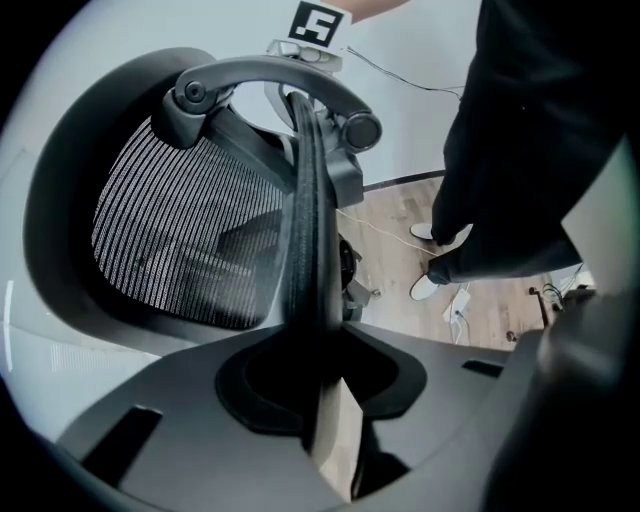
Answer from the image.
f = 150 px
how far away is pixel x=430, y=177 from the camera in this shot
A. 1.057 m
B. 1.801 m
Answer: A
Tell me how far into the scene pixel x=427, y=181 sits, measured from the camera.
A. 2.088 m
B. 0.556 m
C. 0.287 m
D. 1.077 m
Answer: D
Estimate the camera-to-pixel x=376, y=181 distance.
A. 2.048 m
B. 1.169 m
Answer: B
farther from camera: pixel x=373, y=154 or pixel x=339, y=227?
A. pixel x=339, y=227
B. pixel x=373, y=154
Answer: A
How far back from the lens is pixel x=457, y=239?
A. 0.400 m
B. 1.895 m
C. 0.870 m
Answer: C
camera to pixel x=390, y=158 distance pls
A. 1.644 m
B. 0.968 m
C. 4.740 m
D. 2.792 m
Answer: B
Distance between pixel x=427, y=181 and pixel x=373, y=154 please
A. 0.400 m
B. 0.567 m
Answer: B
